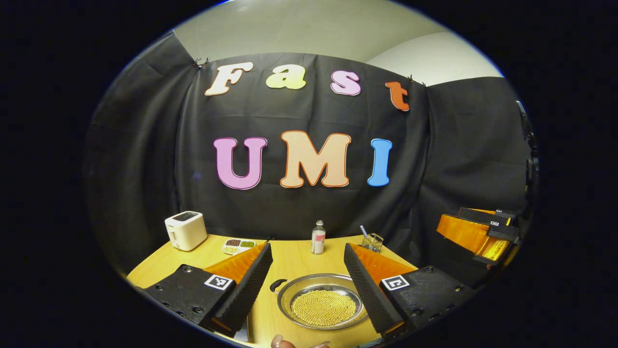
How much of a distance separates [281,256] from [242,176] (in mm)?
478

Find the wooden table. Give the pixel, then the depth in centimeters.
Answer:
(294,261), 55.7 centimeters

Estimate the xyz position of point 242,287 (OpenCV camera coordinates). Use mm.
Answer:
(-41, 77, 65)

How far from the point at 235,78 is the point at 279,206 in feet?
3.039

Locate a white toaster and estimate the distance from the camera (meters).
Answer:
(186, 230), 0.465 meters

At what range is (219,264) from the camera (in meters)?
0.086

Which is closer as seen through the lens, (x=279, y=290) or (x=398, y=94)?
(x=279, y=290)

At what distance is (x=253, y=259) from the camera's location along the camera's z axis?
0.351 feet

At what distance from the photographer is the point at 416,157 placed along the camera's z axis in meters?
0.723

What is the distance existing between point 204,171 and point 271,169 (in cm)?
40.5

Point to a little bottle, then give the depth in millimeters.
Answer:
(317, 237), 614 millimeters

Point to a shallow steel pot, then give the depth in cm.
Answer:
[289, 289], 31.0 cm

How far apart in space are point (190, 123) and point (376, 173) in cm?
112.7

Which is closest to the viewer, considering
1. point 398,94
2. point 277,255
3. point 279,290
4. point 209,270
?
point 209,270

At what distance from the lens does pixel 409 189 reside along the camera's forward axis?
777 mm

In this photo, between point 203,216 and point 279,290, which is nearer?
point 279,290

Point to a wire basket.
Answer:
[372,241]

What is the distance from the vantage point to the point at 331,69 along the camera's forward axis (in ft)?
2.337

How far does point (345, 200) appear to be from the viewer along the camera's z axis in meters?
0.766

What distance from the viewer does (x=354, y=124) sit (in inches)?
29.17

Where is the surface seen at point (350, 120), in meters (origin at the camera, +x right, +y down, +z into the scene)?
(0.218, -0.335, 0.739)

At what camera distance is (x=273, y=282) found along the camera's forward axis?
0.374m
